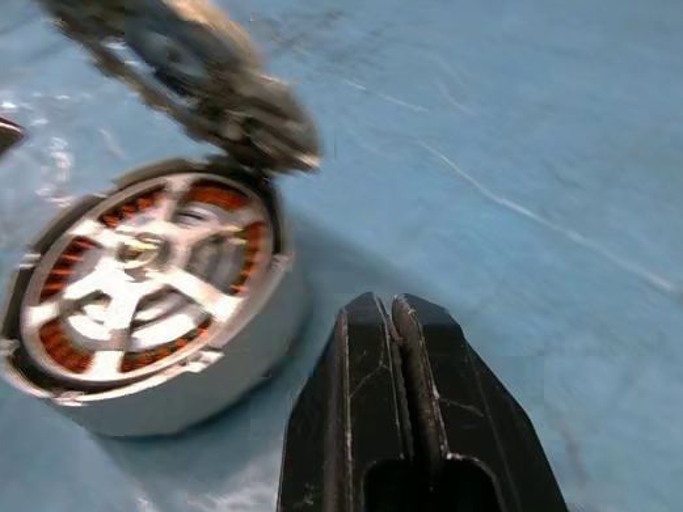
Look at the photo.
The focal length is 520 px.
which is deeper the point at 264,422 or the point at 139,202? the point at 139,202
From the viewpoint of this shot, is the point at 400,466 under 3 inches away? yes
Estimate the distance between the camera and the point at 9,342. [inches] 5.9 inches
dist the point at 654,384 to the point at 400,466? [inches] 4.0 inches
